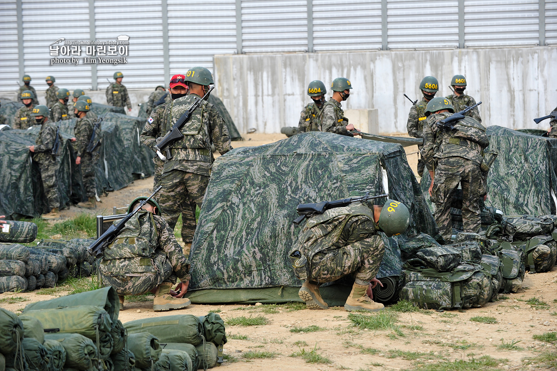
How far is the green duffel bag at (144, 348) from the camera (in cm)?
695.3
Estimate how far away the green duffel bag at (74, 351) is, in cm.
603.9
